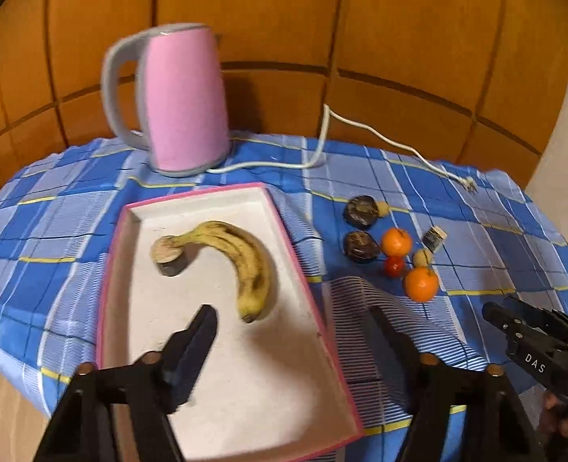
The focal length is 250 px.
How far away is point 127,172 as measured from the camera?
1.186 ft

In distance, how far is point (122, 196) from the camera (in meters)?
0.306

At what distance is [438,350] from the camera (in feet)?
0.539

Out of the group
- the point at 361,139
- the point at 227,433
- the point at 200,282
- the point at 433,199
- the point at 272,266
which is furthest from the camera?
the point at 361,139

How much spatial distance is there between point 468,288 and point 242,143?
1.457 ft

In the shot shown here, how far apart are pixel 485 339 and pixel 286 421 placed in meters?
0.242

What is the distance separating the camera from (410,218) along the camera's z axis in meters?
0.346

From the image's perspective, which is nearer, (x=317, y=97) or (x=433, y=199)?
(x=433, y=199)

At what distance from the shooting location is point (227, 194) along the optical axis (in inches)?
11.95

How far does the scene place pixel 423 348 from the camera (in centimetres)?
17.0

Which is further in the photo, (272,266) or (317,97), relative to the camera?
(317,97)

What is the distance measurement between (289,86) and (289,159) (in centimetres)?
17.2

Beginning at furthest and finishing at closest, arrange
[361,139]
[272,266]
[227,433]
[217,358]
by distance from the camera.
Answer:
1. [361,139]
2. [272,266]
3. [217,358]
4. [227,433]

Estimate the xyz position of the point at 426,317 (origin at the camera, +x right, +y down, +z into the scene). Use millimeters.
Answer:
(155, 92, 224)

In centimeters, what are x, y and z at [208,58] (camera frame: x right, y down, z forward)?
(-10.7, -24.4, 27.5)

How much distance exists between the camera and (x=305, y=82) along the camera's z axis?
437 millimetres

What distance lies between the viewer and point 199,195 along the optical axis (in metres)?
0.296

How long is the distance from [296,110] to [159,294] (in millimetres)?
439

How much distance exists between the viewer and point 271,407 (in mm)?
153

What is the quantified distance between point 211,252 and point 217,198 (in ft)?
0.252

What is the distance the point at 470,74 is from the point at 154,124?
649 mm

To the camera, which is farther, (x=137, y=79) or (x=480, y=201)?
(x=480, y=201)

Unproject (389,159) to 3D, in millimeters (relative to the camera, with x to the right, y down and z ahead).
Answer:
(218, -149, 464)
